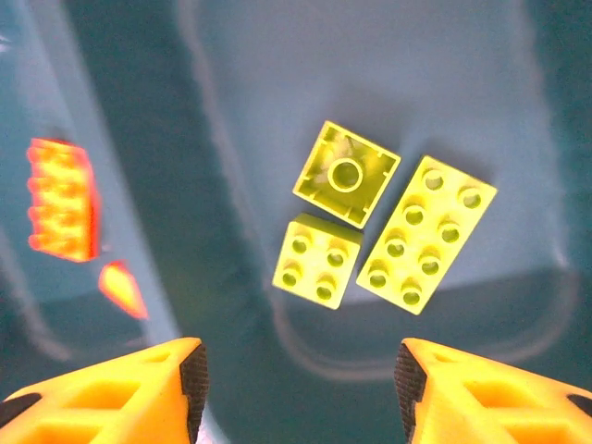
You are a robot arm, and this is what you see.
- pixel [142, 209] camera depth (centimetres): 12.6
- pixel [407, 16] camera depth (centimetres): 14.5
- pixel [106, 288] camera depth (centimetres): 18.5
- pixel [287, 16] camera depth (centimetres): 15.5
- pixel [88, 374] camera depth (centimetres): 7.0
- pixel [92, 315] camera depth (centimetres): 22.0
